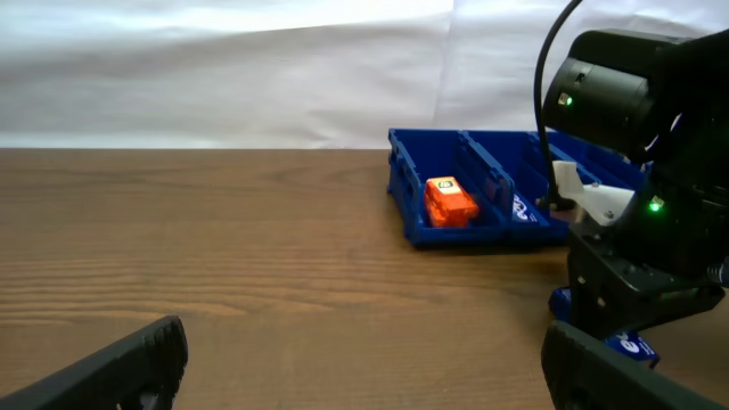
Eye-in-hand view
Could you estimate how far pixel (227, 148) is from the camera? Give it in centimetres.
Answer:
60.0 cm.
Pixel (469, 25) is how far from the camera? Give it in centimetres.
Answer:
53.5 cm.
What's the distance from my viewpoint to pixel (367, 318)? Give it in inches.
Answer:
12.4 in.
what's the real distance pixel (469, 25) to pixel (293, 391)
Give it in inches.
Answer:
20.7 in.
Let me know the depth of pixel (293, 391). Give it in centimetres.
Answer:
25.7 cm.
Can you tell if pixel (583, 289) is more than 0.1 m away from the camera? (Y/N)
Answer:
Y.
